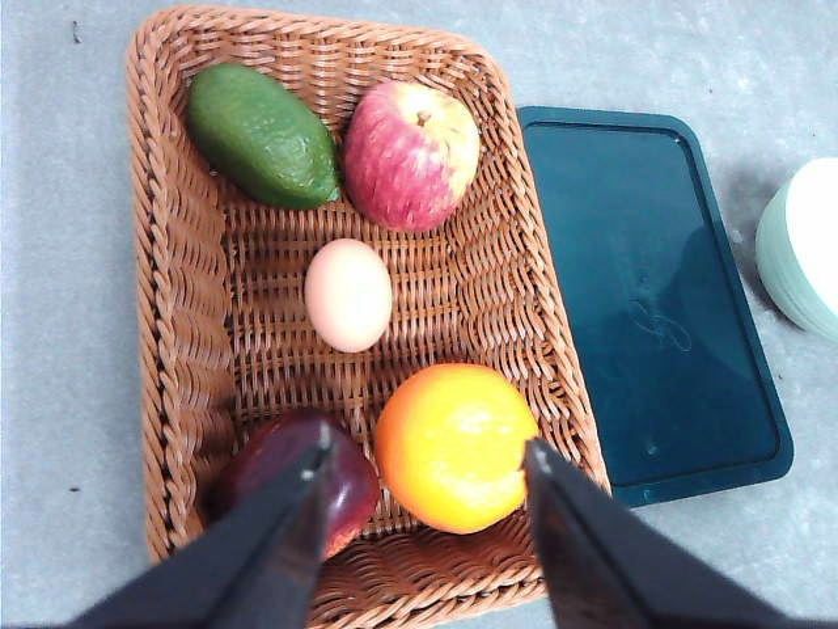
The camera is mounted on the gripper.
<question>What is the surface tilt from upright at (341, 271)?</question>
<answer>73°</answer>
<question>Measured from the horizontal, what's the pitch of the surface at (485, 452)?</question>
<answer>6°</answer>
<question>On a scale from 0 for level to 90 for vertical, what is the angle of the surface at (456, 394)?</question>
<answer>22°</answer>
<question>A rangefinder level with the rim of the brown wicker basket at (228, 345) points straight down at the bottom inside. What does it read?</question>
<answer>5.5 cm</answer>
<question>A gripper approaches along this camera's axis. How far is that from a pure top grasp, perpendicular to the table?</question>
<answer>25°</answer>
